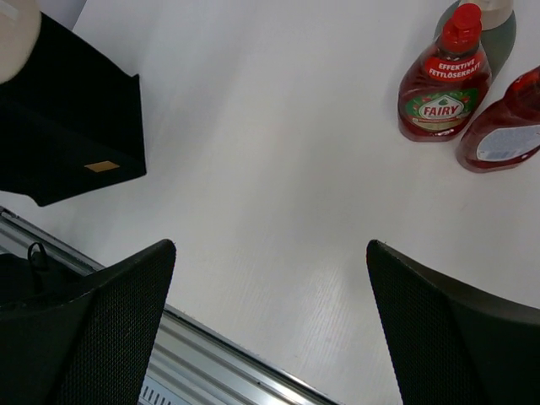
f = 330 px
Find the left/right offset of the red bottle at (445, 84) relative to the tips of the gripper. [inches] 6.6 in to the right
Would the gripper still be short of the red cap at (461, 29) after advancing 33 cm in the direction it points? no
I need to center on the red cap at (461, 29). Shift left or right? right
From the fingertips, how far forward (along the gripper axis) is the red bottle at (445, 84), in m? around 0.210 m
